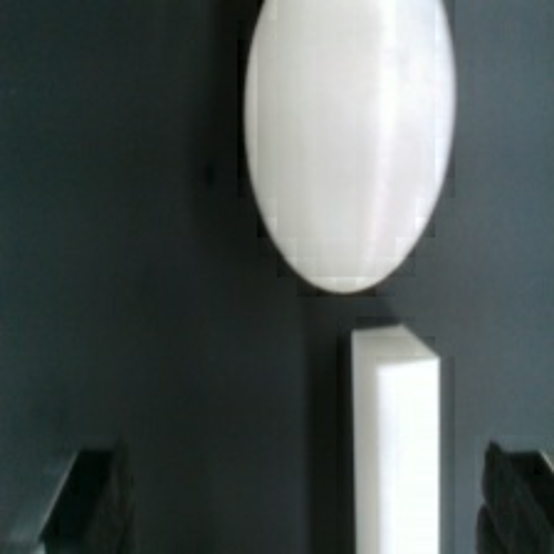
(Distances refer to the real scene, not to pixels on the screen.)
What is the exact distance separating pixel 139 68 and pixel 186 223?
0.035 m

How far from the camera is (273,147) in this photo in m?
0.107

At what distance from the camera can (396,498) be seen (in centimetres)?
12.6

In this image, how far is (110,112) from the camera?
0.462ft

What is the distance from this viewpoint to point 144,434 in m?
0.149

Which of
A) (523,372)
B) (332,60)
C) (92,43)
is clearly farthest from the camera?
(523,372)

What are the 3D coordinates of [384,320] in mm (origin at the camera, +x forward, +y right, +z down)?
(154, 41, 11)

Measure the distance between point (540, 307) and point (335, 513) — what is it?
0.096 meters

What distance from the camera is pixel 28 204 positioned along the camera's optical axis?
0.140 metres

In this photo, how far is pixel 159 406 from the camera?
5.85 inches

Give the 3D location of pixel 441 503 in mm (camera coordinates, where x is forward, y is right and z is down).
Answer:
(161, 66, 53)

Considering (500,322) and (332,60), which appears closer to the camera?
(332,60)

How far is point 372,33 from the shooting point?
10.1cm

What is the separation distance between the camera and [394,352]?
13.0cm

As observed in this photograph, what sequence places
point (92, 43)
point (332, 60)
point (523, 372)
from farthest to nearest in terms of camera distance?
point (523, 372) > point (92, 43) > point (332, 60)

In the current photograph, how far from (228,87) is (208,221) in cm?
2.9

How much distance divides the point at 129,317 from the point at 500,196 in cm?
14.6

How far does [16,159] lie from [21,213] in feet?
0.036

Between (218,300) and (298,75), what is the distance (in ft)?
0.209

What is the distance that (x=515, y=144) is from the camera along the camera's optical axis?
6.08 inches

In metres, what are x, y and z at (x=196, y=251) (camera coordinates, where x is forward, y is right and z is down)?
(0.146, -0.032, -0.005)

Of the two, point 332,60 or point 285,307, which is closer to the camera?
point 332,60
